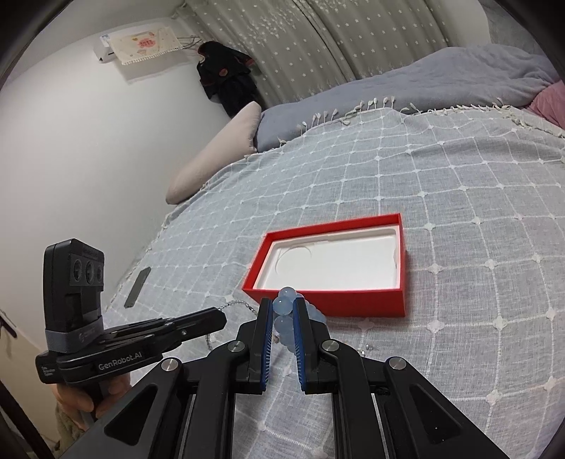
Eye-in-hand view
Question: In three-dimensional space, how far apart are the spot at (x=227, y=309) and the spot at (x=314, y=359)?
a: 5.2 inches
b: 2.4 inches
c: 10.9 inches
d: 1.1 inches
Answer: c

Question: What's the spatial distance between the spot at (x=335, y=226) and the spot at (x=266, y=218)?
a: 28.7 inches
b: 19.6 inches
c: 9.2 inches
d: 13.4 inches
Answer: c

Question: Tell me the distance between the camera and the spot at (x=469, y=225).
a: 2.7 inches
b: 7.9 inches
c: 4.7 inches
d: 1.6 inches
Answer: b

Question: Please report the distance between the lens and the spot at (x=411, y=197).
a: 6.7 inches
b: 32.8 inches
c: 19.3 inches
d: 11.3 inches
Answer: d

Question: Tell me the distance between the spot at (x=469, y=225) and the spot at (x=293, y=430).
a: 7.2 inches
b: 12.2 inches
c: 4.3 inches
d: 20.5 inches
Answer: b

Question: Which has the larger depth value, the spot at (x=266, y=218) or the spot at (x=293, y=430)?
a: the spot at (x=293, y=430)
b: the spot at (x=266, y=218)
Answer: b

